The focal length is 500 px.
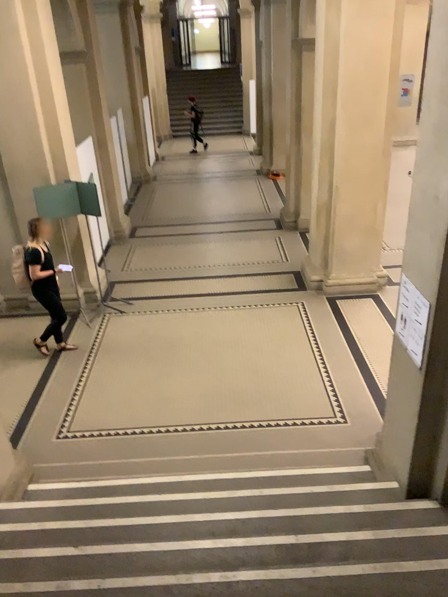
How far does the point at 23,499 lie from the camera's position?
11.7 ft

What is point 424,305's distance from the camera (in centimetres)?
294

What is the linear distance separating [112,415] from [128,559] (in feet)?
7.42

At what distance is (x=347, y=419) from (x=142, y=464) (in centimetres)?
190

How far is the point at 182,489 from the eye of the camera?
11.8 ft

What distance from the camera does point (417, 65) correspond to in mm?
2725

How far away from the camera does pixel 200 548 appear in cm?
279

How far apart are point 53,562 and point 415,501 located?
2247 millimetres

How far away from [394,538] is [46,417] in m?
3.41

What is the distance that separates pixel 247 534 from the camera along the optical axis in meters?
2.91

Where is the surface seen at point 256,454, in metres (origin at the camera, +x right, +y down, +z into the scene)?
(0.29, 1.39, 4.23)

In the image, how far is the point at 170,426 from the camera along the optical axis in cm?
469

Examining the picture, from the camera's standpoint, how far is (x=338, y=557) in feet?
8.71

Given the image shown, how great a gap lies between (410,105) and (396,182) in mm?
444

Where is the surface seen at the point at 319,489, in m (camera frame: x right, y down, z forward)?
(0.68, 1.40, 3.52)

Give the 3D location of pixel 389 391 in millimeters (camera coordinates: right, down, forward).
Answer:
(1126, 675, 3355)

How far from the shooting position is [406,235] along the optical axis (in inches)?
121
